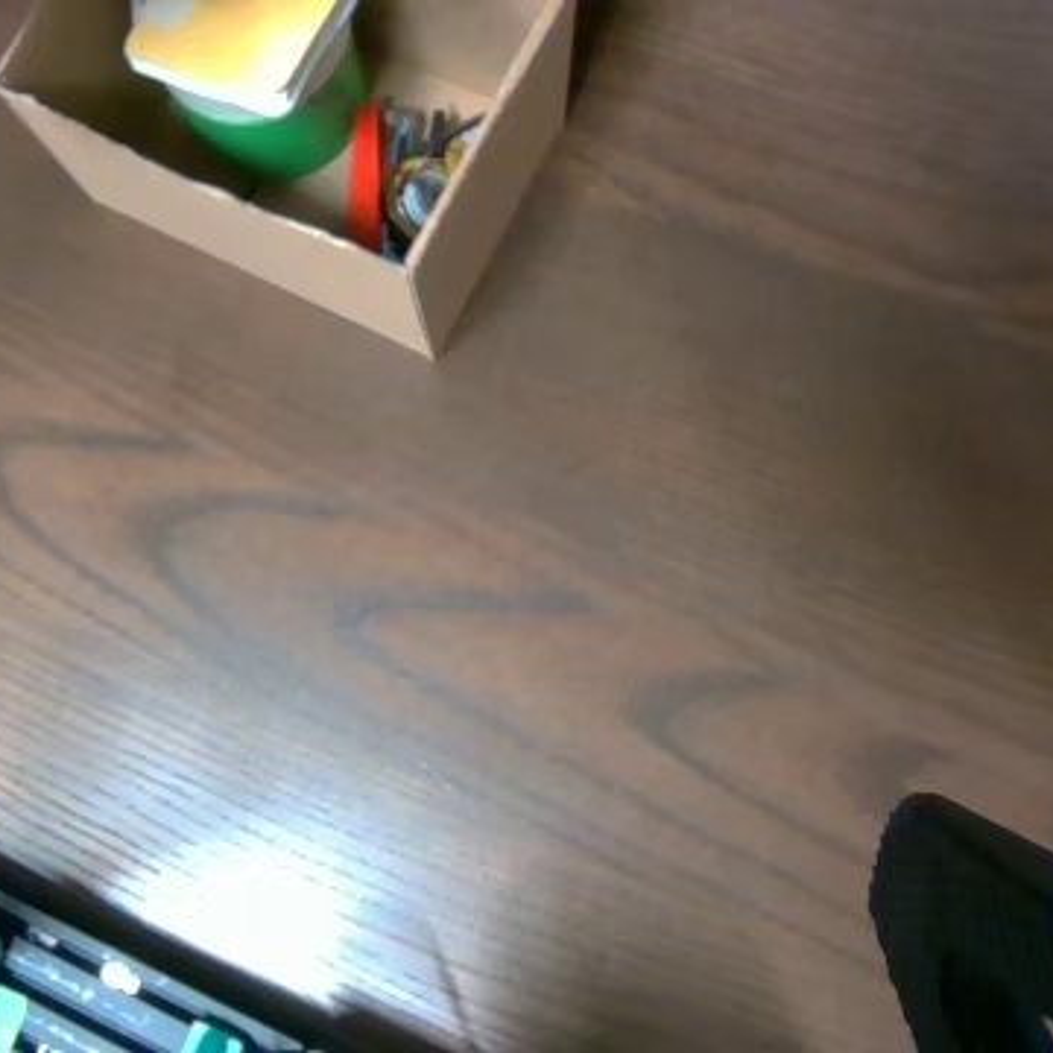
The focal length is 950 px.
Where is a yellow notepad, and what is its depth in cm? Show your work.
Position in the image: (229, 48)
Edges: (127, 49), (314, 49)
Apparent span = 314 - 127 = 187 px
True span ≈ 7.3 cm
Depth = focal length · true span / apparent span = 950 · 7.3 / 187 = 37.1 cm
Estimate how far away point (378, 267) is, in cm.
34.9
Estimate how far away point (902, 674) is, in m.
0.392
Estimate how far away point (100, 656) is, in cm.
42.9
